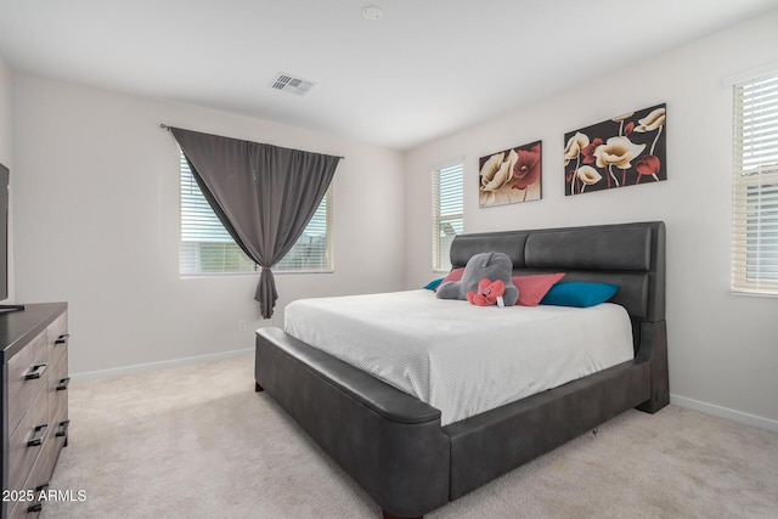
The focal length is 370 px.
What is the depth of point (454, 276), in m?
3.455
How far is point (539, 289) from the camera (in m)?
2.754
